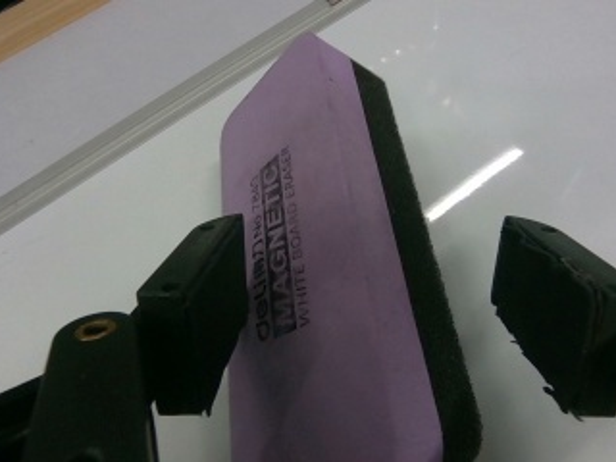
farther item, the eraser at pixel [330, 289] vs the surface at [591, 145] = the surface at [591, 145]
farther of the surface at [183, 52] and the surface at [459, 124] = the surface at [183, 52]
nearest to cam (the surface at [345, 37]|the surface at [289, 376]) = the surface at [289, 376]
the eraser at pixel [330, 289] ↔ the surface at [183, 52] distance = 6.8 inches
